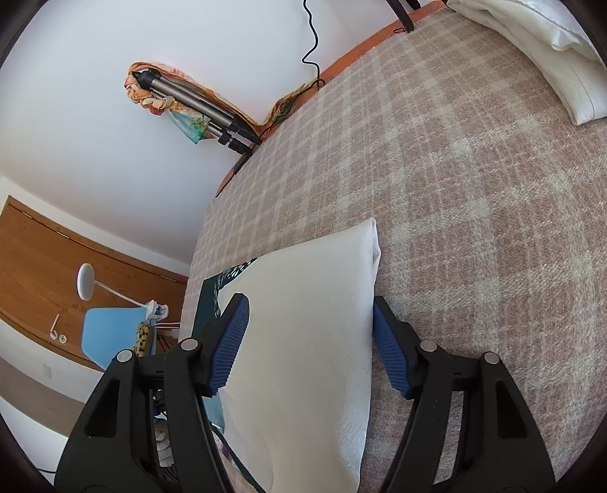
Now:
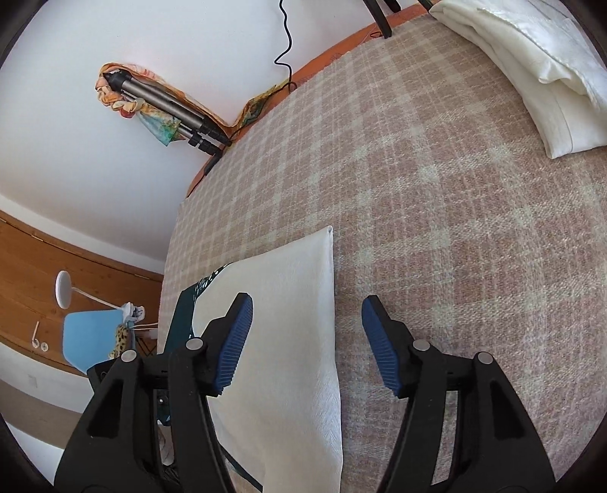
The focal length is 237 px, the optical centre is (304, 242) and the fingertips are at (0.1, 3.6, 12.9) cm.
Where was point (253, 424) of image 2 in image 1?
[265, 426]
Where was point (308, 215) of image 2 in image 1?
[339, 199]
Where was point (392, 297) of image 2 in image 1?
[430, 273]
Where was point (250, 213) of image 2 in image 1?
[280, 203]
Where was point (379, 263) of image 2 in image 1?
[415, 238]
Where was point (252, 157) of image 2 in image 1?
[282, 151]
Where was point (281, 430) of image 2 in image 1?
[296, 435]
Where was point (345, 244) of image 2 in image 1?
[379, 222]
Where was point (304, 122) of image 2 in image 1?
[334, 113]
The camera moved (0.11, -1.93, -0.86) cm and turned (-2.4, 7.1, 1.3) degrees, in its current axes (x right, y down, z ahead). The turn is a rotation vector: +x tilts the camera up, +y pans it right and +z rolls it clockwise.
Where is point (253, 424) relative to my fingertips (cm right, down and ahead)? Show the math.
Same point in image 1: (265, 426)
Lens distortion: too large to triangulate
Depth by eye ≈ 14.7 cm
Right of the camera ≈ -4.2 cm
Down from the camera ≈ 14.8 cm
Offset = (right, down, depth) − fingertips = (-4.2, 14.8, 14.7) − (0.1, 3.6, 12.9) = (-4.3, 11.2, 1.8) cm
If I closed now, would that point be between the fingertips? no
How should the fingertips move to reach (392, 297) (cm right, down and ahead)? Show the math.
Same point in image 1: (430, 273)
Lens distortion: noticeable, but triangulation still works here
Without the rotation = (430, 273) rotated by (2.4, -7.1, -1.3) degrees = (395, 259)
Disparity in y = 259 − 297 = -38 px
Pixels from centre = 259 − 242 = 17 px
Depth = (focal length × move down − pixels from centre × move ahead) / disparity = (237 × (-1.93) − 17 × (-0.86)) / (-38) = (-457.41 − (-14.62)) / (-38) = -442.79 / (-38) = 11.7 cm
Right of the camera ≈ 4.6 cm
Down from the camera ≈ 2.9 cm
Offset = (right, down, depth) − fingertips = (4.6, 2.9, 11.7) − (0.1, 3.6, 12.9) = (4.5, -0.7, -1.2) cm
If I closed now, would that point be between the fingertips? maybe
